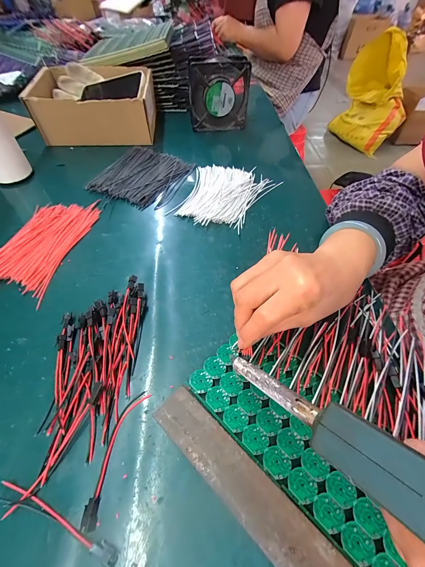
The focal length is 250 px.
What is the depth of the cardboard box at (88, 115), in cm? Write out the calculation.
Opposite edges: (22, 103), (155, 104)
Physical size ≈ 27.8 cm
Apparent size = √((155 - 22)² + (104 - 103)²) = 133 px
Depth = focal length × physical size / apparent size = 250 × 27.8 / 133 = 52.3 cm
